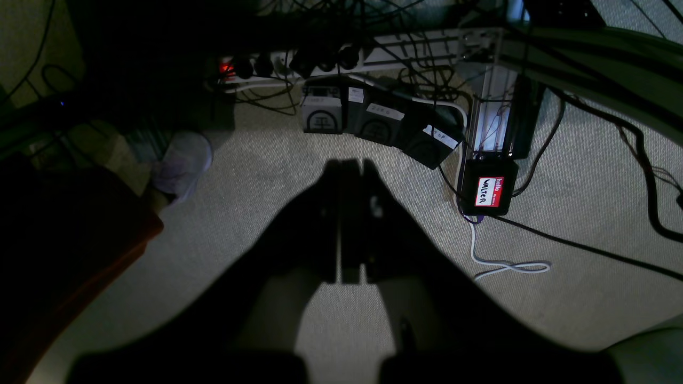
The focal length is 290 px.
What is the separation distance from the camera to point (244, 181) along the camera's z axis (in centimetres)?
43.8

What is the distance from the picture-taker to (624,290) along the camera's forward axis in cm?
47.6

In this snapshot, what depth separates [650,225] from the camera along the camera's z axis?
0.413 metres

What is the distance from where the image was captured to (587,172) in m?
0.395

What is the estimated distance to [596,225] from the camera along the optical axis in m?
0.430

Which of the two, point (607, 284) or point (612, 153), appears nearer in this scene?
point (612, 153)

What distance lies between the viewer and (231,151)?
416mm

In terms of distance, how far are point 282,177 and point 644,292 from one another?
0.618m

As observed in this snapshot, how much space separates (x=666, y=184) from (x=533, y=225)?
165mm

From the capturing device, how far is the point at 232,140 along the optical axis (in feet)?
1.331

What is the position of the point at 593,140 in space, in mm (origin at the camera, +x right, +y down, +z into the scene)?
(320, -71, 374)

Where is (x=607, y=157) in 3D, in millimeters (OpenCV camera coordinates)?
(345, -50, 379)

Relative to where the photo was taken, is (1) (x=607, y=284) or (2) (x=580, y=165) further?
(1) (x=607, y=284)

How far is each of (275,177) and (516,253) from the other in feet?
1.347

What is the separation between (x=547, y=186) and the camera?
16.44 inches

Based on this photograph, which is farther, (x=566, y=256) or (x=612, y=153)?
(x=566, y=256)

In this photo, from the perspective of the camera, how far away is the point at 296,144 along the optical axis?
0.399 meters

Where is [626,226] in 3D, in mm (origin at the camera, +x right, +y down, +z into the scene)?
(411, 47, 421)

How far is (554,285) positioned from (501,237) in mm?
144

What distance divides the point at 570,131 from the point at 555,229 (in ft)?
0.516

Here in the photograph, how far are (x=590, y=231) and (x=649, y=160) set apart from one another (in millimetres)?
124
